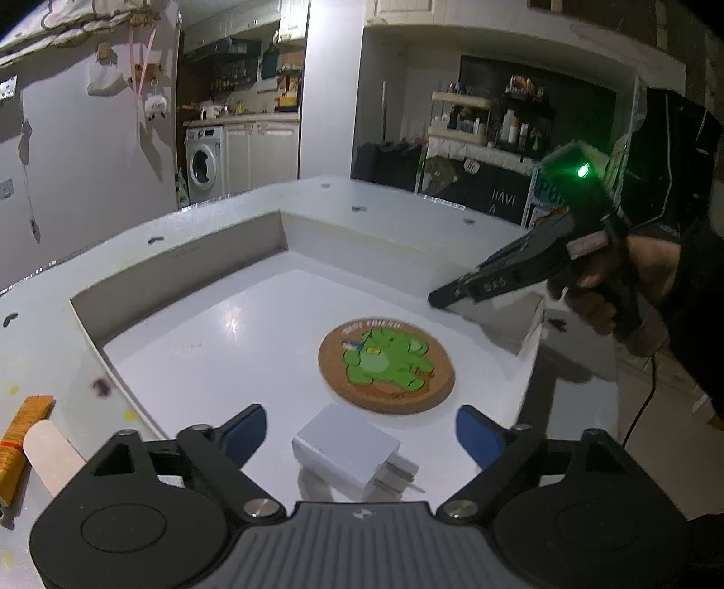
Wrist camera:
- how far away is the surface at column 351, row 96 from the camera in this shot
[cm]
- Roughly 160.2 centimeters.
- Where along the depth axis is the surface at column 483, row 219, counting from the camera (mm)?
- Estimated at 629 millimeters.
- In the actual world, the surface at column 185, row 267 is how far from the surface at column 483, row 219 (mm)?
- ~558 millimeters
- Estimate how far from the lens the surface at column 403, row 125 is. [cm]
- Depth: 201.8 centimeters.
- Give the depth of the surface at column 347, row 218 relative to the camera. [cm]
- I'd say 54.3 centimeters.
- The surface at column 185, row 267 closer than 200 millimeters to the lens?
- No.
